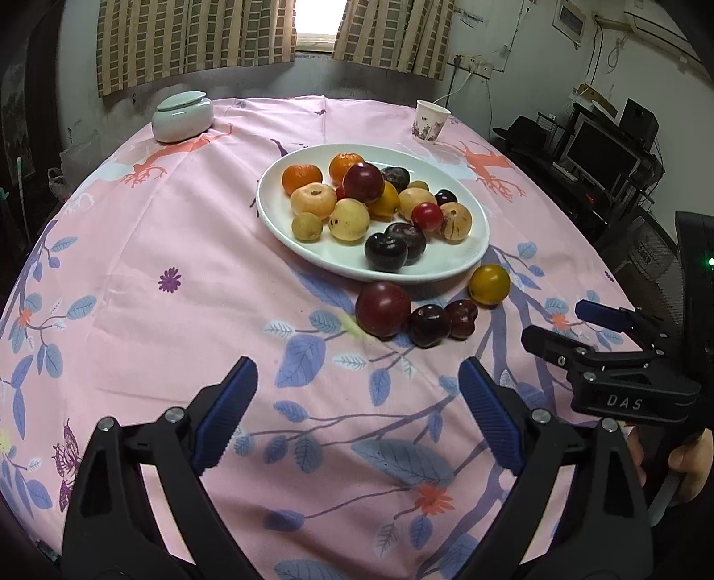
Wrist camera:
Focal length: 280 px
depth at the pink cloth at (178, 249) = 23 centimetres.
the red plum at (383, 308) grasp width = 4 centimetres.
camera depth of the white plate at (464, 263) = 23 centimetres.
nearer the camera, the red plum at (383, 308) or the yellow plum at (489, 284) = The red plum.
